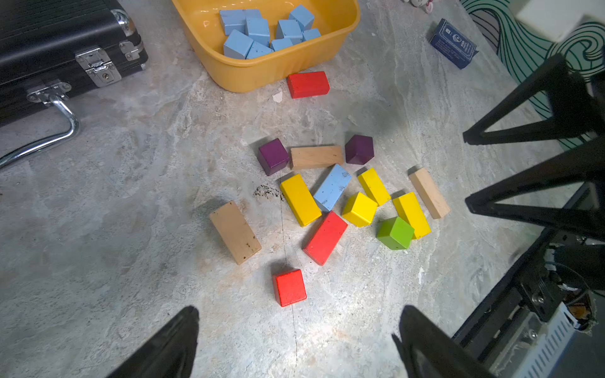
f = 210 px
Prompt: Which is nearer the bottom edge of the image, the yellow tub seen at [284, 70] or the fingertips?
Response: The fingertips

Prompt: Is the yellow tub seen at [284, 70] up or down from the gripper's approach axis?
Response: Up

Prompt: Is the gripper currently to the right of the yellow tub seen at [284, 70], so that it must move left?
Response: Yes

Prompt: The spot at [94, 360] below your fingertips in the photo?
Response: Yes

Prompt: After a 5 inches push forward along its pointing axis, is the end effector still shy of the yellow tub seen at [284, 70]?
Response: Yes

